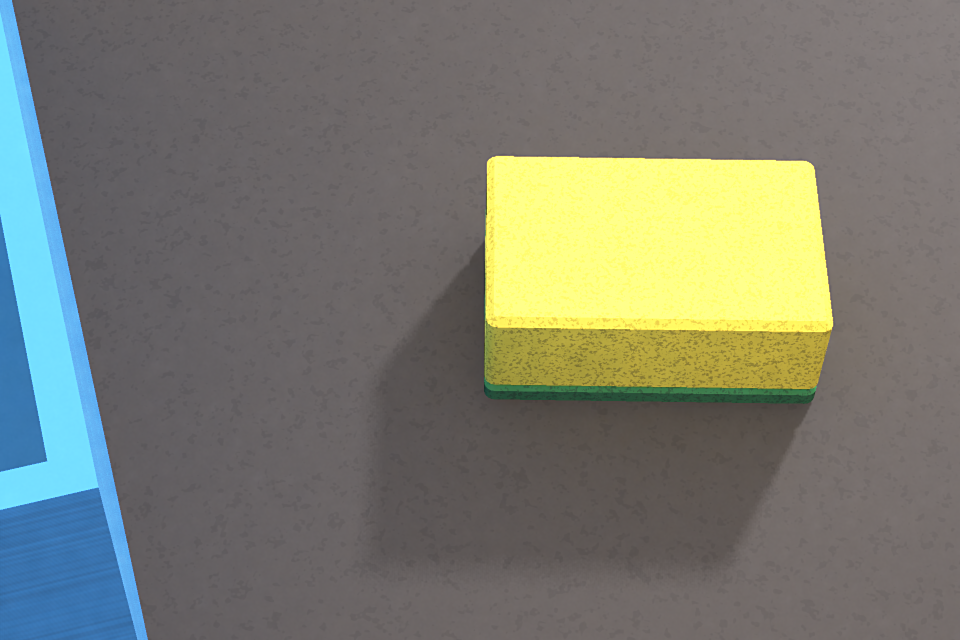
Prompt: Could you tell me whether the sponge would fit into a gap 4 cm wide? Write 1 for yes and 0 for no.
Response: 0

Prompt: From this vantage point, how far off is the sponge?
Response: 52.4 cm

